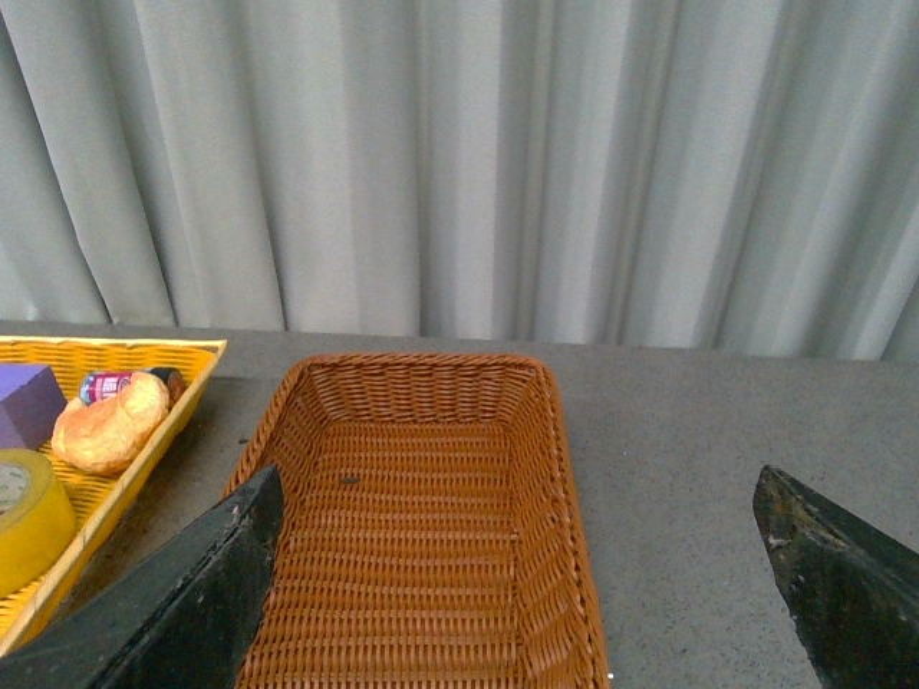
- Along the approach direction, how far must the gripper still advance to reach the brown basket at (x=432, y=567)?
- 192 millimetres.
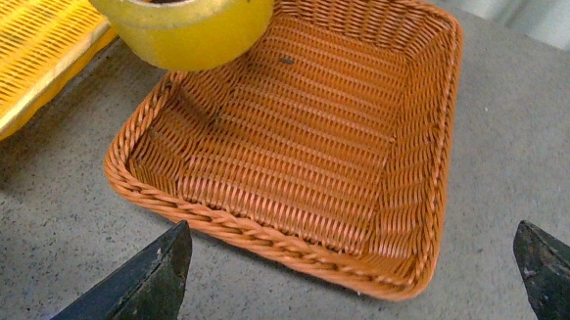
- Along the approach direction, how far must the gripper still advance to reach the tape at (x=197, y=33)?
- 147 millimetres.
